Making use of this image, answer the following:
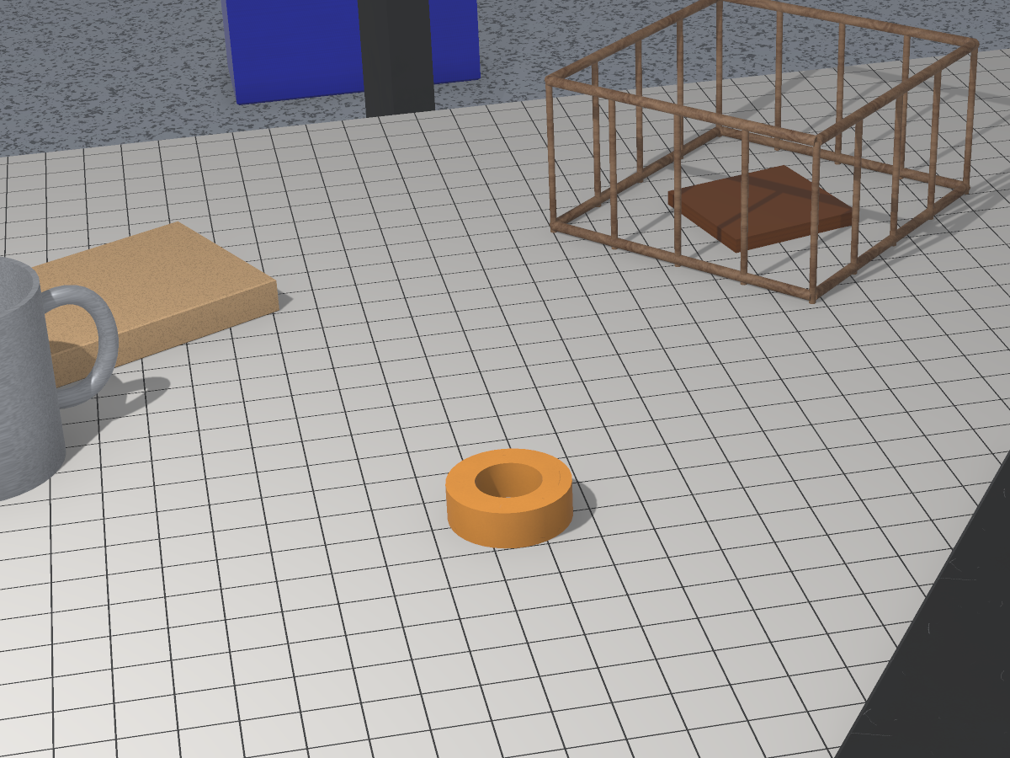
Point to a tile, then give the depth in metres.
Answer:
(768, 208), 1.309 metres

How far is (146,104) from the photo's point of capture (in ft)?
10.890

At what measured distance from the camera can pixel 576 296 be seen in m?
1.233

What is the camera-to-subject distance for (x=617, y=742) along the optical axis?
869 millimetres

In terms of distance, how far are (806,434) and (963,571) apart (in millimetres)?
156

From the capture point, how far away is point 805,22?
352.9 cm

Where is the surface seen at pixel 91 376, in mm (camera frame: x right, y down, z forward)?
(-210, -1, 1101)

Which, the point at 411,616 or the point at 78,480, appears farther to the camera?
the point at 78,480

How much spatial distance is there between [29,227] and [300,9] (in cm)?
194.7

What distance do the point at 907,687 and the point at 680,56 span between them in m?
0.601

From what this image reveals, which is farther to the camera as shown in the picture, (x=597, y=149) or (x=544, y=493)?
(x=597, y=149)

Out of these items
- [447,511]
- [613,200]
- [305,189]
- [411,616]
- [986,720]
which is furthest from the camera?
[305,189]

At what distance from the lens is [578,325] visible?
120.0 centimetres

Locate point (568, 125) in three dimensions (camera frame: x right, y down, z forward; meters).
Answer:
(0.043, -0.172, 1.469)

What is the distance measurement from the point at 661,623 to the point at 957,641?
127 millimetres

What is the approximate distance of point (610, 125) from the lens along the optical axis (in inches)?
49.24

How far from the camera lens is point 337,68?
10.817ft

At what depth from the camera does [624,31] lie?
3.526 m
